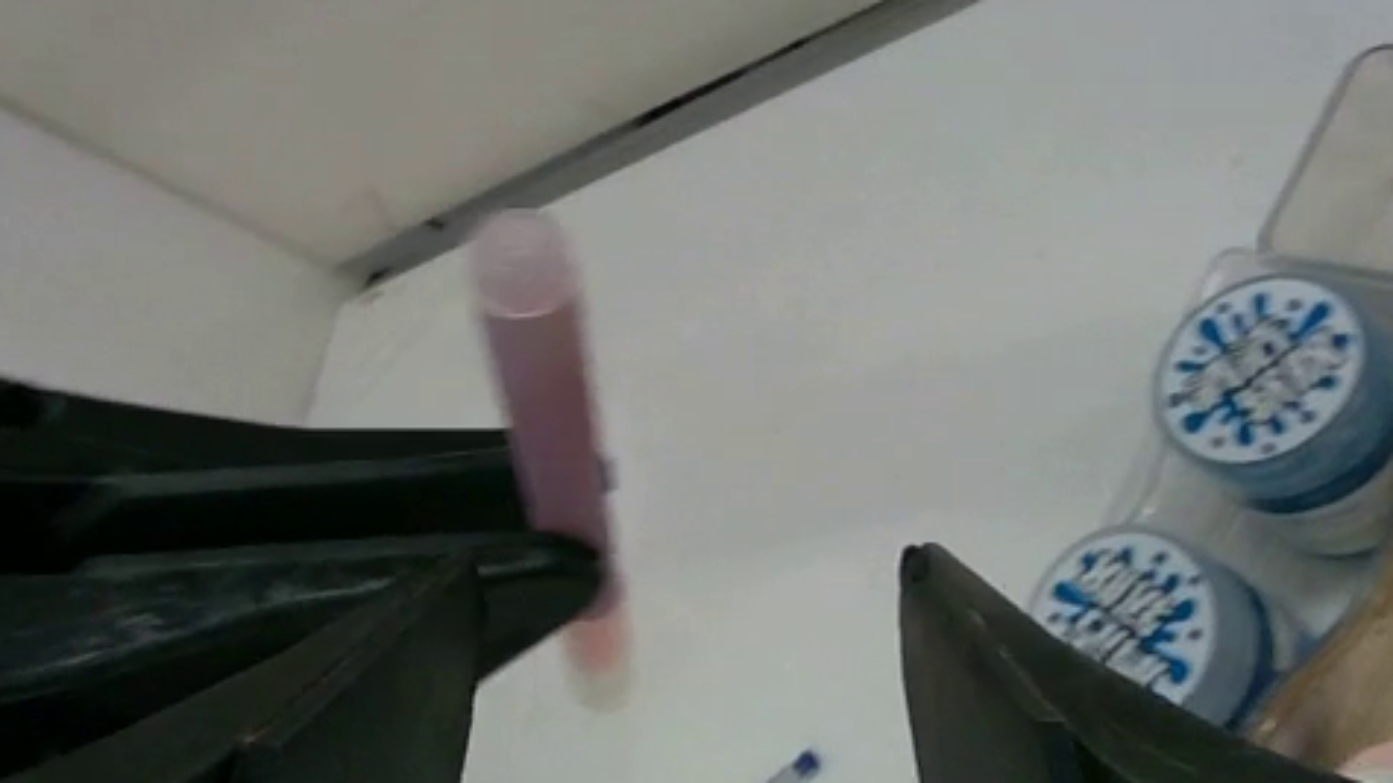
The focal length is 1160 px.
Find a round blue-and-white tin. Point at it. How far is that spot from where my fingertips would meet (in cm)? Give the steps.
Where the fingertips would meet: pixel (689, 572), depth ~ 14.9 cm
Round blue-and-white tin: pixel (1283, 391), depth ~ 32.0 cm
Ahead = object depth - fingertip depth = 32.0 - 14.9 = 17.1 cm
Right of the fingertips ~ 15.8 cm
Down from the fingertips ~ -2.8 cm
Distance = sqrt(ahead**2 + right**2 + down**2) = sqrt(17.1**2 + 15.8**2 + (-2.8)**2) = 23.4 cm
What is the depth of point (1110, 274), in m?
0.47
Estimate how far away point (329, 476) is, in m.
0.16
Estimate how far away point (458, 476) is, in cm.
16.3
